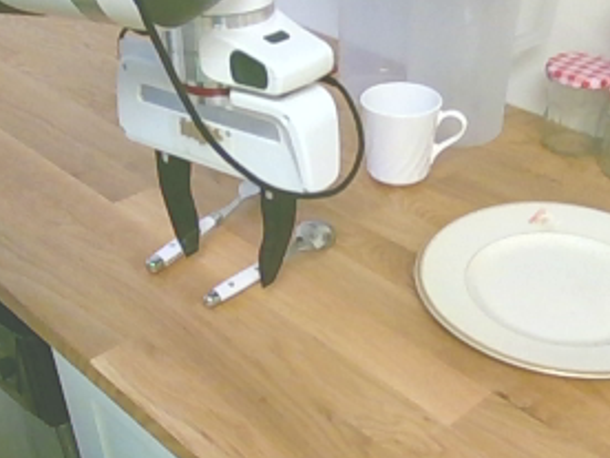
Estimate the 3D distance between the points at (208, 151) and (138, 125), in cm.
7.5
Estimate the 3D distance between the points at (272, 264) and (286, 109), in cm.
14.8
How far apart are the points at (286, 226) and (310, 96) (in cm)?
12.0
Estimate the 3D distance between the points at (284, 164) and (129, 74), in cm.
15.5
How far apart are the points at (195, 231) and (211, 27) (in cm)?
20.7
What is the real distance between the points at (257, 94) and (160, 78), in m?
0.105
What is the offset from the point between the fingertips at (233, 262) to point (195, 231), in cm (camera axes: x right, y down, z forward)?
-3.3, -2.7, 0.7
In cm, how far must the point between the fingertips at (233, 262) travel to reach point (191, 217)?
5.1
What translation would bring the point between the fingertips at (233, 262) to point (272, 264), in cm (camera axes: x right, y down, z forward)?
3.8, 0.5, -3.9
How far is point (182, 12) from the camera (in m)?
0.508
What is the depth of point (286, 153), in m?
0.625
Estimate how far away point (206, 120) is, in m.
0.655
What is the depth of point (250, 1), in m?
0.590
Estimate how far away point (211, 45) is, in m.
0.590
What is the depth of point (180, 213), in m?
0.736
